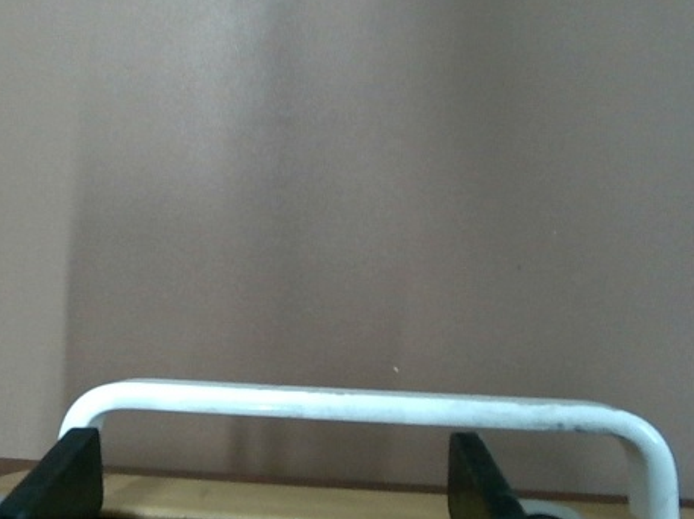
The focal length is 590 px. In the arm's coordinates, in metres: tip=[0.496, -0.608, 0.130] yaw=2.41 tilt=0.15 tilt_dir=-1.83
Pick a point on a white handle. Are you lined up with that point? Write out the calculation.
White handle: pixel (653, 484)
Spot straight below the gripper: (313, 373)
Error right in the picture ≈ 0.104 m
Error up in the picture ≈ -0.008 m
Picture right, in the arm's axes = (cos(yaw), sin(yaw)) = (cos(2.41), sin(2.41)) = (-0.744, 0.668)
Picture up, in the arm's axes = (-sin(yaw), cos(yaw)) = (-0.668, -0.744)
Move = error right · picture right + error up · picture up = 0.104 · (-0.744, 0.668) + (-0.008) · (-0.668, -0.744) = (-0.072, 0.075) m
Target = tip + move = (0.496, -0.608) + (-0.072, 0.075) = (0.424, -0.533) m
Distance to move = √((-0.072)² + 0.075²) = 0.104 m
Lined up (within 0.02 m)? 0.104 ≥ 0.02, so no
